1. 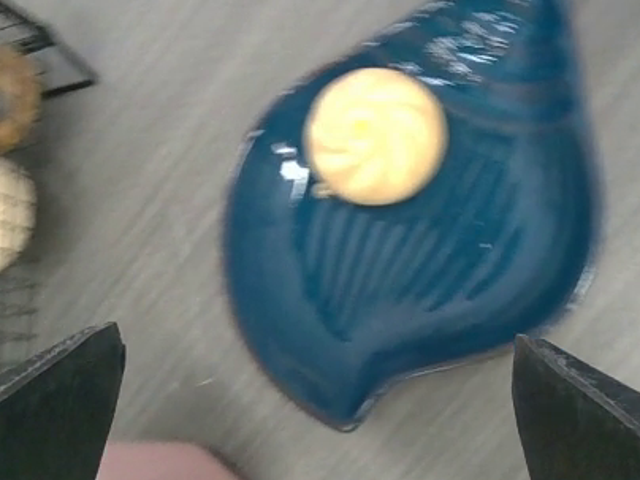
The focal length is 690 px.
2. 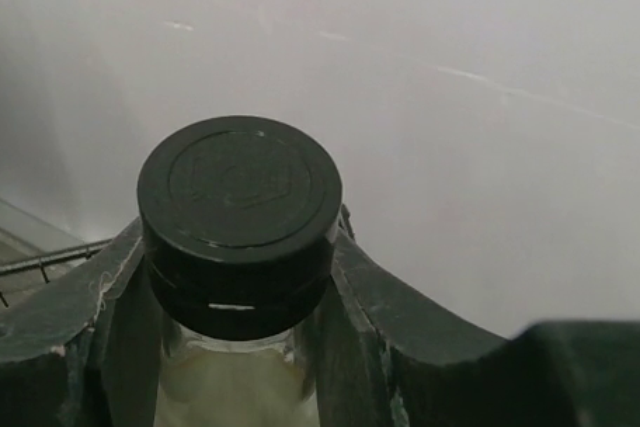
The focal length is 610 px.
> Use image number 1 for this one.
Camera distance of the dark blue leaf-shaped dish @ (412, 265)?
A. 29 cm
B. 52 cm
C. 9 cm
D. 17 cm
A
